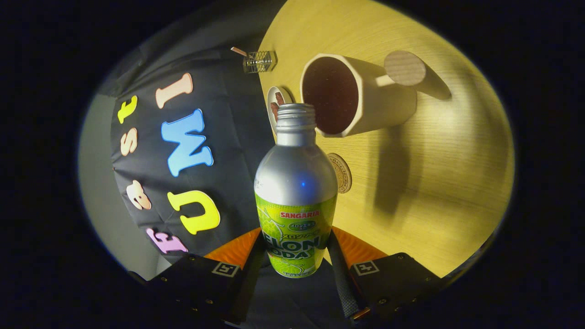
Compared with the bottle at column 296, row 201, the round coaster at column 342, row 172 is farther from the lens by 0.212 metres.
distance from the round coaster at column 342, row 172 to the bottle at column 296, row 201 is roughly 0.232 metres
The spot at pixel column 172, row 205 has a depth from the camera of 0.627 metres.
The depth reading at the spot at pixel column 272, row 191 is 0.088 metres.
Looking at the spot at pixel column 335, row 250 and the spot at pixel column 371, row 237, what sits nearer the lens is the spot at pixel column 335, row 250.
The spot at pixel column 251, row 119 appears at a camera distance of 0.705 metres.
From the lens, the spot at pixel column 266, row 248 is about 0.123 metres away.
